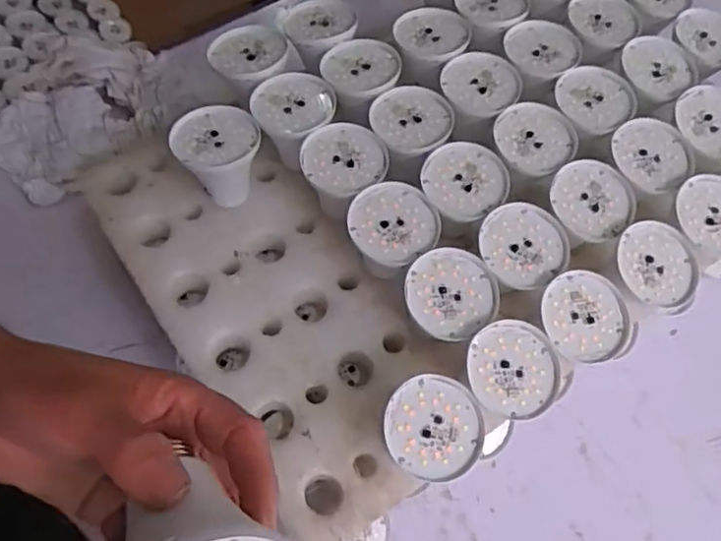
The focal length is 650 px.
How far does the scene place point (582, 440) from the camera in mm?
583

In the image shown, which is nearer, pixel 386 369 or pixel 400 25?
pixel 386 369

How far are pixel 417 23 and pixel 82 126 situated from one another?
14.36 inches

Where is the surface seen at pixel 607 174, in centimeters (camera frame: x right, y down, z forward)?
(18.9, -7.4, 49.1)

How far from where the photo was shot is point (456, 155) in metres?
0.493

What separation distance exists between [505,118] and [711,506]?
1.266 ft

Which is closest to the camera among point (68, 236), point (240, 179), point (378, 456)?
point (378, 456)

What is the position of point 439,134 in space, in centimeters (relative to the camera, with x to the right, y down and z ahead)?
(6.1, -10.6, 50.4)

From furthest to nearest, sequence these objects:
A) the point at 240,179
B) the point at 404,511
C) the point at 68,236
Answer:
the point at 68,236
the point at 404,511
the point at 240,179

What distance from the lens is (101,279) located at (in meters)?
0.639

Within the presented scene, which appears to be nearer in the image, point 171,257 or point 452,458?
point 452,458

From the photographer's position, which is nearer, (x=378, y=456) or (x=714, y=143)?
(x=378, y=456)

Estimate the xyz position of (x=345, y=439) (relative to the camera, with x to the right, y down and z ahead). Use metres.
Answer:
(-0.010, 0.117, 0.453)

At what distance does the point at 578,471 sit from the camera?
0.572 metres

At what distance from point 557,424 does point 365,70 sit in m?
0.355

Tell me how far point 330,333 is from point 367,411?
63 mm

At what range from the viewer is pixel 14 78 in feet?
3.457

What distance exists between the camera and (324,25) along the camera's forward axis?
55.9 centimetres

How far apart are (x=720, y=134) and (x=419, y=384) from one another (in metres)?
0.328

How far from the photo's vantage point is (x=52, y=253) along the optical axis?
65.0 centimetres

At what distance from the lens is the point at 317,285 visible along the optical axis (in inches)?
20.00

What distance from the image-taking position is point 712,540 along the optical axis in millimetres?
551

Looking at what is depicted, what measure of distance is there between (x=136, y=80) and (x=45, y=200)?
6.03 inches
